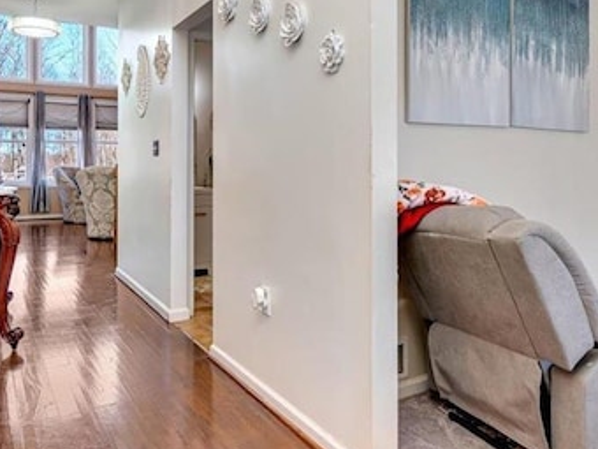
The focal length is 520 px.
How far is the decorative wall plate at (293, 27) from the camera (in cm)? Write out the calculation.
Opposite edges: (298, 1), (286, 48)
True size ≈ 20.1 cm
Size in the image = sqrt((298 - 286)^2 + (48 - 1)^2) = 49 px
Distance from the camera = focal length * true size / size in the image = 520 * 20.1 / 49 = 213.3 cm
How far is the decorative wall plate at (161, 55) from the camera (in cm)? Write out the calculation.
Opposite edges: (163, 35), (160, 82)
True size ≈ 34.6 cm
Size in the image = sqrt((163 - 160)^2 + (82 - 35)^2) = 47 px
Distance from the camera = focal length * true size / size in the image = 520 * 34.6 / 47 = 382.8 cm
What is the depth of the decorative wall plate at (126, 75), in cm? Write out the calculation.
Opposite edges: (128, 60), (123, 93)
True size ≈ 30.5 cm
Size in the image = sqrt((128 - 123)^2 + (93 - 60)^2) = 33 px
Distance from the camera = focal length * true size / size in the image = 520 * 30.5 / 33 = 480.6 cm
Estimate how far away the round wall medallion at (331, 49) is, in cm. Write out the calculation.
Opposite edges: (330, 30), (334, 74)
True size ≈ 16.2 cm
Size in the image = sqrt((334 - 330)^2 + (74 - 30)^2) = 44 px
Distance from the camera = focal length * true size / size in the image = 520 * 16.2 / 44 = 191.5 cm
